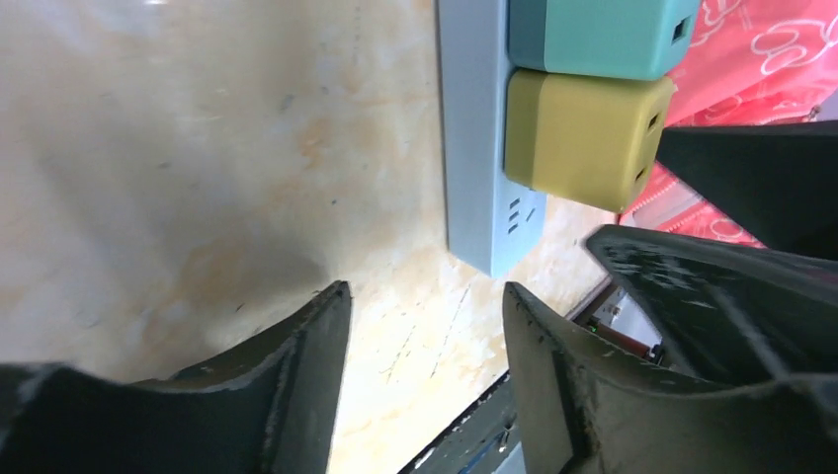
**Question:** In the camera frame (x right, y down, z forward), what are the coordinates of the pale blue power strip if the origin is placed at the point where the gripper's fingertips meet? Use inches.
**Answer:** (1.1, -1.2, 0.8)

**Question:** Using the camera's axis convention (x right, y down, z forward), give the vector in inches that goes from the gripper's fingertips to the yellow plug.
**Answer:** (1.9, -2.2, -0.9)

